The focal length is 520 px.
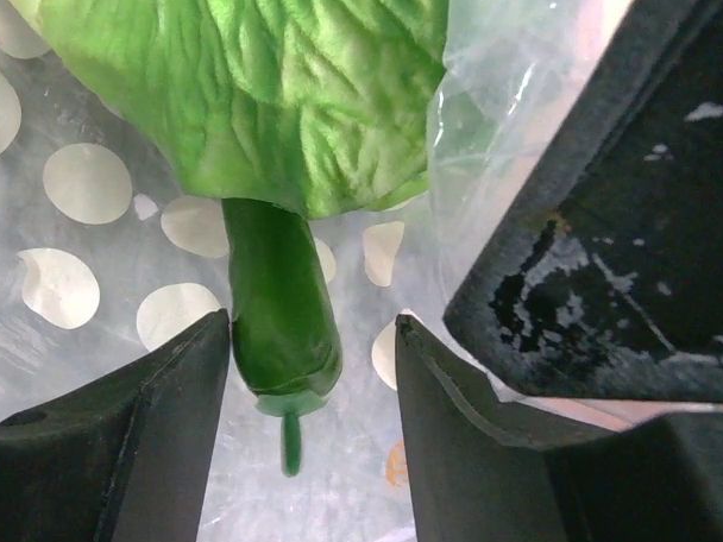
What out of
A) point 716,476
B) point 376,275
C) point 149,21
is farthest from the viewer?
point 376,275

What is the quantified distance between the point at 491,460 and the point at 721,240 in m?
0.036

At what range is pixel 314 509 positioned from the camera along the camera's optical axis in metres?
0.272

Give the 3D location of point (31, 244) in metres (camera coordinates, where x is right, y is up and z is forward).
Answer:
(-0.116, 0.009, 0.174)

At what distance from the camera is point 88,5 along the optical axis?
0.098m

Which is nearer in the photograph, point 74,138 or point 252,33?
point 252,33

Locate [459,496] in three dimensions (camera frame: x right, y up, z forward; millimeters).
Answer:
(14, -34, 78)

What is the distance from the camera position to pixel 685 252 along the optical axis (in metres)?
0.041

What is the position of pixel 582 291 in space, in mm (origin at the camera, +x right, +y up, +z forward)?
(19, -2, 46)

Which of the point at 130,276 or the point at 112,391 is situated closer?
the point at 112,391

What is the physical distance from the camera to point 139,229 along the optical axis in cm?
19.5

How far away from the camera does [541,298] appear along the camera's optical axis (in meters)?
0.049

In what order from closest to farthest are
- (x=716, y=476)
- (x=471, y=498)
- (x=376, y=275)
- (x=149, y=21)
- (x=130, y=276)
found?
(x=716, y=476) < (x=471, y=498) < (x=149, y=21) < (x=130, y=276) < (x=376, y=275)

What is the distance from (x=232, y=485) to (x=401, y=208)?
0.160m

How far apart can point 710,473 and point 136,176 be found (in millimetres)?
197

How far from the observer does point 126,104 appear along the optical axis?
0.350ft

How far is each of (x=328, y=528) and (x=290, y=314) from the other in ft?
0.635

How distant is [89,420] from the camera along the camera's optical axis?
0.072m

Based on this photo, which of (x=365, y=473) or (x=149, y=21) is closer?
(x=149, y=21)

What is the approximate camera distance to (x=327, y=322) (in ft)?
0.460

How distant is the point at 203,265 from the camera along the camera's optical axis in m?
0.213

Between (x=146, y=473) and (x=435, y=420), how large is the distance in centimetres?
5.1
